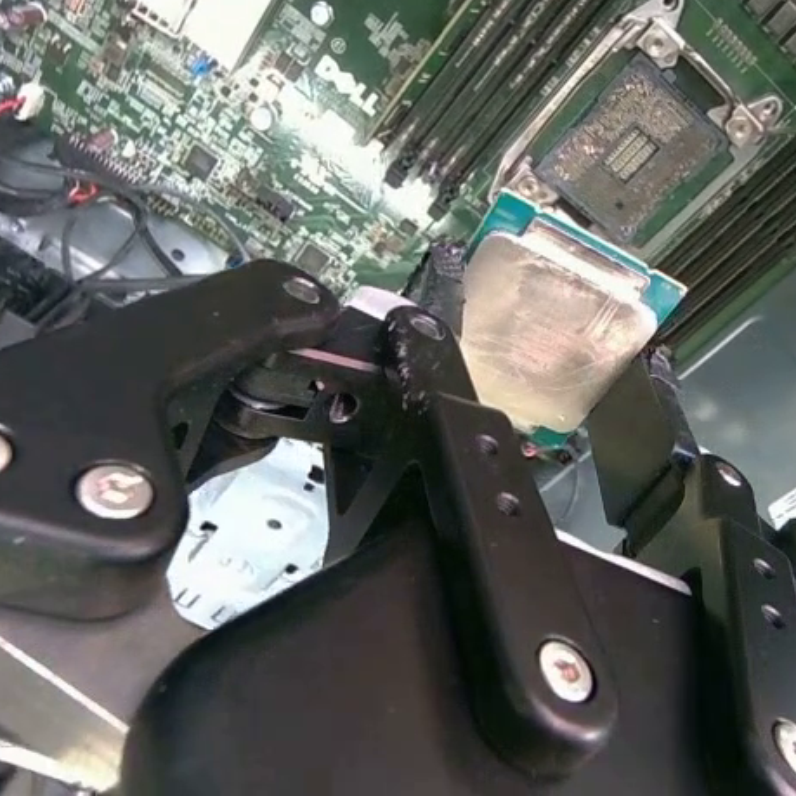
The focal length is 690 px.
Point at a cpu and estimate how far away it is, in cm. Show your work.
Position in the image: (541, 309)
Opposite edges: (463, 277), (620, 369)
Apparent size = √((620 − 463)² + (369 − 277)²) = 182 px
Actual size ≈ 4.0 cm
Depth = focal length × actual size / apparent size = 690 × 4.0 / 182 = 15.2 cm
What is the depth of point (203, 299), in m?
0.091
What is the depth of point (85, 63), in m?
0.256
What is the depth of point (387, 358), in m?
0.107
